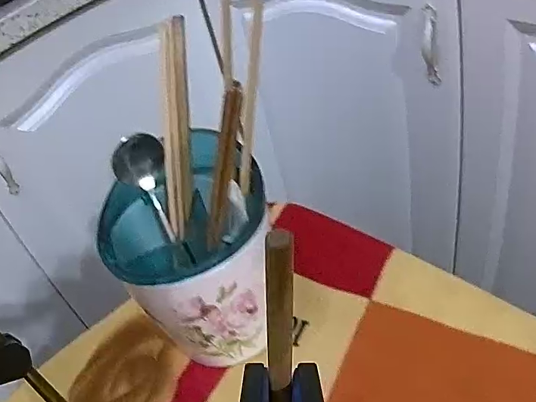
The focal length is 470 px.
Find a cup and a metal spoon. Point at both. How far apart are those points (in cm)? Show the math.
Cup: pixel (208, 298), depth ≈ 28.8 cm
Metal spoon: pixel (136, 162), depth ≈ 32.8 cm
Gap across the image ≈ 11.3 cm
Depth gap = 32.8 - 28.8 = 4.0 cm
Straight-line distance = √(gap across the image² + depth gap²) = √(11.3² + 4.0²) = 12.0 cm
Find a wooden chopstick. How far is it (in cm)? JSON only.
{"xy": [258, 18], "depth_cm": 25.9}
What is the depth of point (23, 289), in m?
0.671
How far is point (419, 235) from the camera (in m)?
0.782
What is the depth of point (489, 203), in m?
0.627
